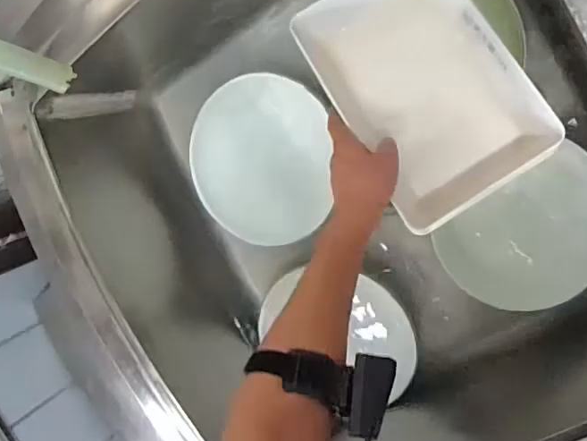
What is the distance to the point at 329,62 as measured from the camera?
65.3 centimetres

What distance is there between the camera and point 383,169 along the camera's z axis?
1.736 ft

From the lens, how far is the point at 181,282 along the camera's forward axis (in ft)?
2.782

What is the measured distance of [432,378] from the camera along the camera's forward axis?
74.5cm

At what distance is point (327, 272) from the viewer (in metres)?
0.463

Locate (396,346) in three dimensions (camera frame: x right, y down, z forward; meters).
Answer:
(0.141, 0.182, 0.770)

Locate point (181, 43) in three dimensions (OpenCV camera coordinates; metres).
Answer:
(-0.179, -0.251, 0.783)

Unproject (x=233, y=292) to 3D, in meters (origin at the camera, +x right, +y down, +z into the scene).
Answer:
(-0.095, 0.108, 0.834)

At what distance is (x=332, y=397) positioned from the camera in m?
0.417

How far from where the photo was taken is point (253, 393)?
0.410m

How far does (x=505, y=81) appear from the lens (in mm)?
573

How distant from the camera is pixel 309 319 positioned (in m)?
0.440
